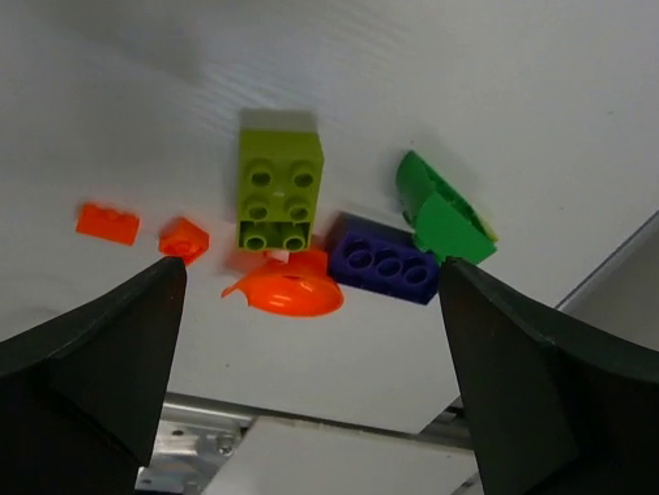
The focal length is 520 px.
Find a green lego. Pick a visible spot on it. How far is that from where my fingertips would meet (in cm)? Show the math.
Where the fingertips would meet: pixel (310, 265), depth ~ 14.9 cm
Green lego: pixel (445, 222), depth ~ 20.5 cm
Ahead = object depth - fingertip depth = 20.5 - 14.9 = 5.6 cm
Right of the fingertips ~ 5.3 cm
Down from the fingertips ~ -0.9 cm
Straight-line distance = sqrt(ahead**2 + right**2 + down**2) = sqrt(5.6**2 + 5.3**2 + (-0.9)**2) = 7.8 cm
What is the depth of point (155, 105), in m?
0.191
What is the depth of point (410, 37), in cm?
19.0
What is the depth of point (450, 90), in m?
0.206
